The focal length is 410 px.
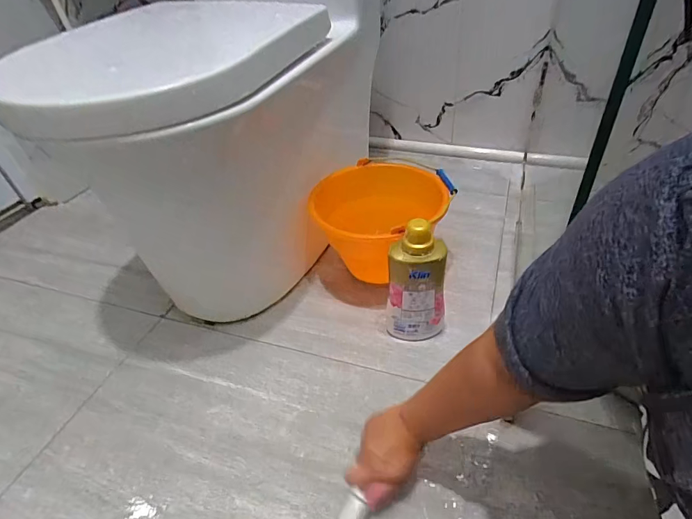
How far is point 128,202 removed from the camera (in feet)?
2.26

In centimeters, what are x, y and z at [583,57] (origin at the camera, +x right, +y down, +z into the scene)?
(62.8, -53.2, 103.4)

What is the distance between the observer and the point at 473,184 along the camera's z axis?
1092 mm

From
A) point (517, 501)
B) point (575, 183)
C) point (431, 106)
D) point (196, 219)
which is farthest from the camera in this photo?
point (431, 106)

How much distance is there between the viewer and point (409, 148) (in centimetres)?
126.4

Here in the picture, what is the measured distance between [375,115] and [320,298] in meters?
0.67

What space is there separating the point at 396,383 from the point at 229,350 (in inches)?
11.79

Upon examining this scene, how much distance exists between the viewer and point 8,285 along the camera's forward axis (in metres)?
0.94

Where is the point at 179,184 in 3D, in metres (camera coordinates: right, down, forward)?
(-0.279, -0.129, 0.726)

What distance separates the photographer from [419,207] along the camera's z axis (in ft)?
2.92

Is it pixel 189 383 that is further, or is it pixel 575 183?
pixel 575 183

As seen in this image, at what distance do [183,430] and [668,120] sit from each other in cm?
121.1

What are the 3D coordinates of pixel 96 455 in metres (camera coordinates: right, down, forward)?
(-0.358, 0.283, 0.629)

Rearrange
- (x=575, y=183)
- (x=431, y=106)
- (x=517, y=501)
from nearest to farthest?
(x=517, y=501) → (x=575, y=183) → (x=431, y=106)

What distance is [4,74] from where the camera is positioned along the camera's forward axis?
808 millimetres

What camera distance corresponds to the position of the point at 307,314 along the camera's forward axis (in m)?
0.79

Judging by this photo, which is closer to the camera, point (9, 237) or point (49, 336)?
point (49, 336)

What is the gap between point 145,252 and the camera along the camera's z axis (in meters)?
0.74

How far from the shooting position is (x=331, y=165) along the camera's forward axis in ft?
3.59

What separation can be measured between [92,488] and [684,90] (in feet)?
4.49

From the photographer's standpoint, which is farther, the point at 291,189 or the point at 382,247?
the point at 291,189

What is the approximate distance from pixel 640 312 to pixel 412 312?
48.2cm

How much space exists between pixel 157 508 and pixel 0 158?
0.99m
